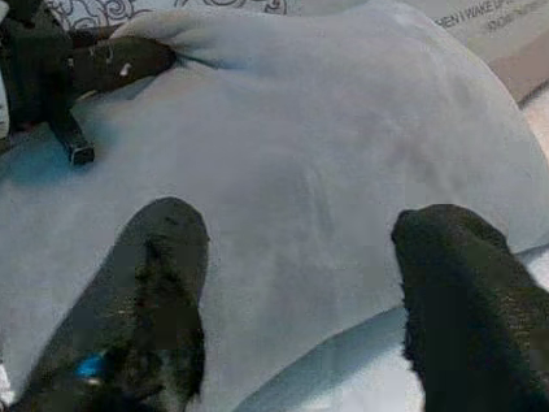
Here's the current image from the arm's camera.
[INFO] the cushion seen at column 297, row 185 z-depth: 28.0 centimetres
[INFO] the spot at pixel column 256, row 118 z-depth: 28.4 centimetres
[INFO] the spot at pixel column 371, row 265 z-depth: 29.9 centimetres
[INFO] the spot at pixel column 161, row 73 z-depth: 31.2 centimetres
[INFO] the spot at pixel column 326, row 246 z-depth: 28.4 centimetres
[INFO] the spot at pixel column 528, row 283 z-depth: 7.3 centimetres
